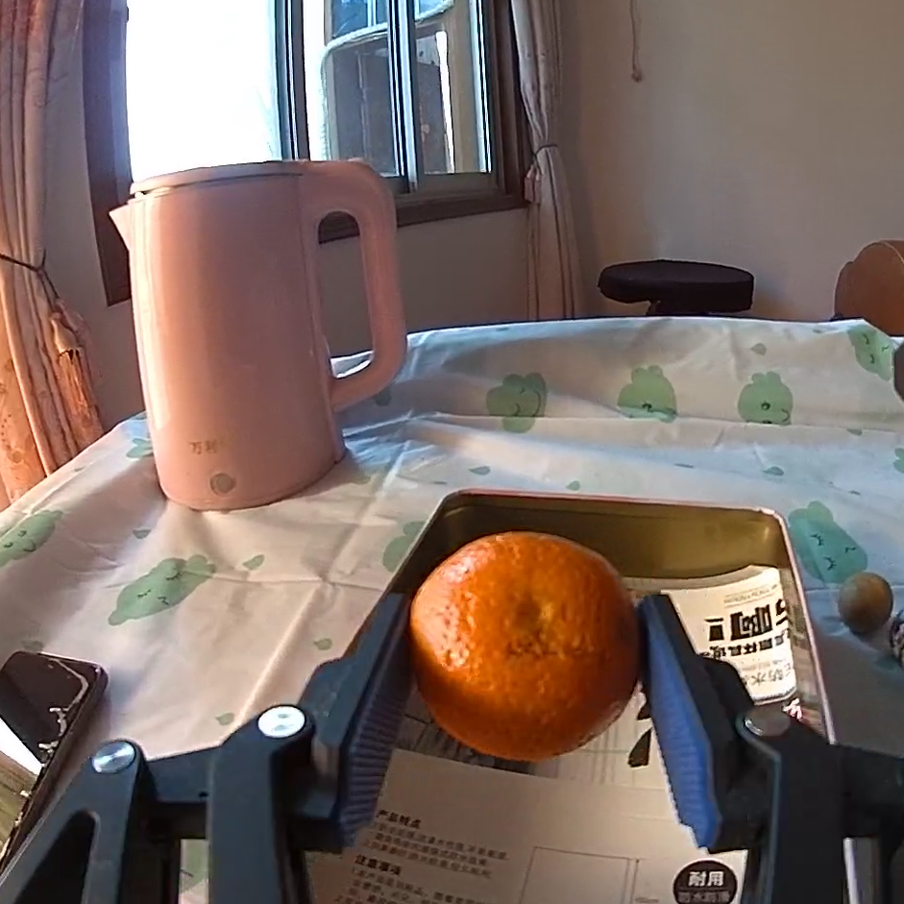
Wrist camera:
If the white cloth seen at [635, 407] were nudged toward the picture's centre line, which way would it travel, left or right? left
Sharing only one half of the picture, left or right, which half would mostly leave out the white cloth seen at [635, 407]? left
